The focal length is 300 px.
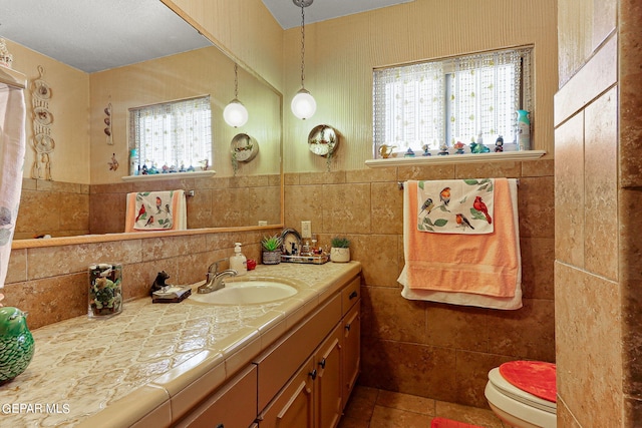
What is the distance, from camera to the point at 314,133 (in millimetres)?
2133

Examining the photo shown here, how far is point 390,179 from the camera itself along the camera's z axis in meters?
1.93

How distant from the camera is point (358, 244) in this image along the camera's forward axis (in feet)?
6.59

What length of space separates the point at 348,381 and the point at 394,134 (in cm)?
156

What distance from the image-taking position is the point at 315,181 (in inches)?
83.7

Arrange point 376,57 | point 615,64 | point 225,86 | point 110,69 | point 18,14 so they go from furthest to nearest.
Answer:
point 376,57
point 225,86
point 110,69
point 18,14
point 615,64

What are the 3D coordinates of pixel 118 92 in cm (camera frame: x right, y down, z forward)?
(-73, -44, 106)

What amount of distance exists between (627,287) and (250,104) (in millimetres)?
1888

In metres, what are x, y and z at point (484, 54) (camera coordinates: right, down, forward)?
(1.01, -0.99, 1.83)

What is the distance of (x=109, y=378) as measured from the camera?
56cm

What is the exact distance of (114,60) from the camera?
3.40 feet

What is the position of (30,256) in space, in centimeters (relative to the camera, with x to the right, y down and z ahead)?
(-80, 12, 81)

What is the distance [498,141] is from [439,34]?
2.57ft

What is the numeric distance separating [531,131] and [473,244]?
74cm

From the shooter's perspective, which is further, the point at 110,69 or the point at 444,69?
the point at 444,69

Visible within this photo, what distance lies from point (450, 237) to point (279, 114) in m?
1.48

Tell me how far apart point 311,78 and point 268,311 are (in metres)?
1.81

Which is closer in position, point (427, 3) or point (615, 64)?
point (615, 64)

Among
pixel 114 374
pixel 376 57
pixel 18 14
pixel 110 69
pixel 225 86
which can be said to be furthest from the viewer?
pixel 376 57

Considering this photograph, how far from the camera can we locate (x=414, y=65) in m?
1.97

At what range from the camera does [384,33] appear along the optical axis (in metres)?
2.00

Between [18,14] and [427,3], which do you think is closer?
[18,14]

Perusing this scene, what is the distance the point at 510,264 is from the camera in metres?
1.62
